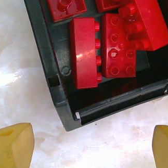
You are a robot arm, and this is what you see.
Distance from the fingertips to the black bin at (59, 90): 50 mm.
